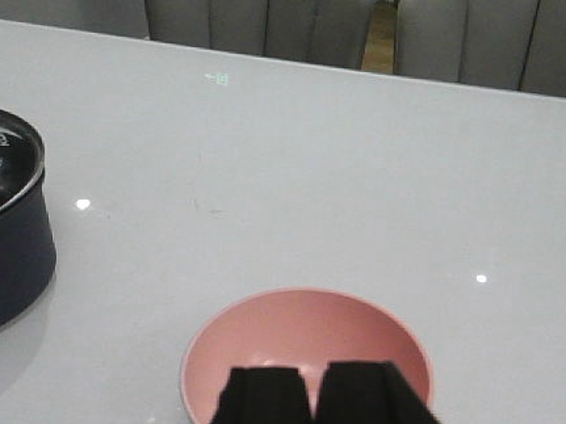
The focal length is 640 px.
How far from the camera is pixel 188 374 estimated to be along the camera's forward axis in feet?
1.165

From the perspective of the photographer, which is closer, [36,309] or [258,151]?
[36,309]

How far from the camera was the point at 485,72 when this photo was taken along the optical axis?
123.5cm

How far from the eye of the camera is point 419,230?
0.565 meters

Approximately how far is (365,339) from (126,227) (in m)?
0.259

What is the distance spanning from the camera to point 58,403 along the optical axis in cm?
39.7

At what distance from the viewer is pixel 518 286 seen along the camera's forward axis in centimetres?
50.0

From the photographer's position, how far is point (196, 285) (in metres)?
0.494

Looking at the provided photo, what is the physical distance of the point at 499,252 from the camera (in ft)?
1.766

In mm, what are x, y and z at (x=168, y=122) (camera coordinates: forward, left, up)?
(741, 129, 101)

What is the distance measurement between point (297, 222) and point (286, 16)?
2.902 feet

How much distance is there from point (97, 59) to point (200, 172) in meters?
0.354

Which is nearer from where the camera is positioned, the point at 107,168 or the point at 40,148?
the point at 40,148

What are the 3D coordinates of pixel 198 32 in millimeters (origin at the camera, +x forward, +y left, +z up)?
(1386, 176, 378)

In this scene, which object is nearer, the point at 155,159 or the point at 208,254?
the point at 208,254

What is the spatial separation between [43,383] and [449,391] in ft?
0.845

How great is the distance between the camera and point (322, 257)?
0.527 m

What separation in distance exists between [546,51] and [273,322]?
39.11 inches

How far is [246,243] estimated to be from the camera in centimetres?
54.3

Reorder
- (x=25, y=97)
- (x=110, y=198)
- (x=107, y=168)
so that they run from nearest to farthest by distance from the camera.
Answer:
(x=110, y=198) < (x=107, y=168) < (x=25, y=97)

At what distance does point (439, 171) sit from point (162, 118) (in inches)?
12.49

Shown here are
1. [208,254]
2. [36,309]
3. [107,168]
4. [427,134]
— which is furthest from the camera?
[427,134]

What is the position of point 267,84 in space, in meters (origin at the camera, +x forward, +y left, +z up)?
(0.842, 0.020, 0.164)
